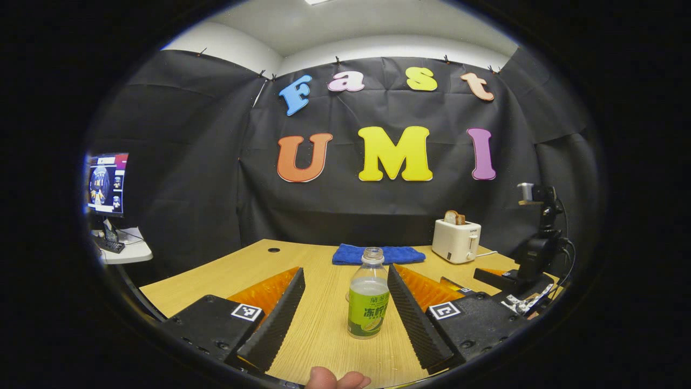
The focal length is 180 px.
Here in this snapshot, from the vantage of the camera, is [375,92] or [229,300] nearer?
[229,300]

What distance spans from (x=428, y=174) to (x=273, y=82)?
4.206ft

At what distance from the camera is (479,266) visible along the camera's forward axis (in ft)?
1.367

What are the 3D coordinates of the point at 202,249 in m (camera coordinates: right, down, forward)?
(-0.701, 0.286, 0.593)

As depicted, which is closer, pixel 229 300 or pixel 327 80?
pixel 229 300

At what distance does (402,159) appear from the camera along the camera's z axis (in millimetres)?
706

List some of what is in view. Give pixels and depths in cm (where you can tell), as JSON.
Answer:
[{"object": "uncapped water bottle", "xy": [368, 294]}, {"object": "folded blue cloth", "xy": [402, 255], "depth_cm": 56.7}, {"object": "white toaster", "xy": [456, 240], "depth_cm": 47.1}, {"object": "wooden table", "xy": [227, 275], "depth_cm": 36.6}]

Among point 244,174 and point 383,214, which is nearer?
point 383,214

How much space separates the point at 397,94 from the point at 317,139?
0.512m

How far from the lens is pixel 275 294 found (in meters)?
0.093

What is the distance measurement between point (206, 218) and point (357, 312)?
0.835 meters

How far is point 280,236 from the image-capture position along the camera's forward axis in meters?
0.814

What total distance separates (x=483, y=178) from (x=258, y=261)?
1.031 metres

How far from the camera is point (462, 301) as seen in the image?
0.063m

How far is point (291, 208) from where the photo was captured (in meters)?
0.782

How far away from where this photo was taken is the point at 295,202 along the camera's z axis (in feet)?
2.564

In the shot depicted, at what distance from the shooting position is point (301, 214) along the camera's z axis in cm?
77.6

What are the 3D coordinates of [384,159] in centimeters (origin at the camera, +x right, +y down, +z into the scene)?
(16.7, -19.5, 72.1)
